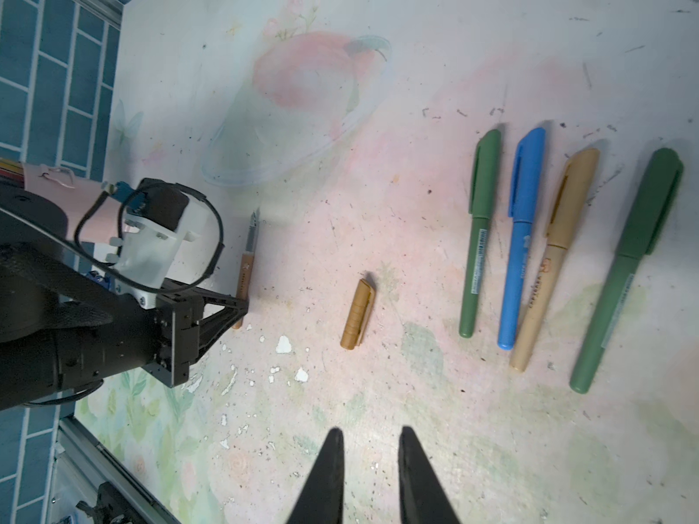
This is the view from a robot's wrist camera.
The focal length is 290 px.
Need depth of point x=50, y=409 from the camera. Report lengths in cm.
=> Point x=50, y=409 sits about 59.1 cm away.
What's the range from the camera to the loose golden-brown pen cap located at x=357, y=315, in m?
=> Its depth is about 0.253 m.
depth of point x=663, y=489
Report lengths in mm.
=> Point x=663, y=489 sits about 153 mm away.
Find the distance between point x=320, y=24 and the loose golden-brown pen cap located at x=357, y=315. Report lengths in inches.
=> Around 11.1 in, point to point.
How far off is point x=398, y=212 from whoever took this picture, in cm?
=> Approximately 25.1 cm.
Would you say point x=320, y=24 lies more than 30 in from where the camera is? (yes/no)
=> no
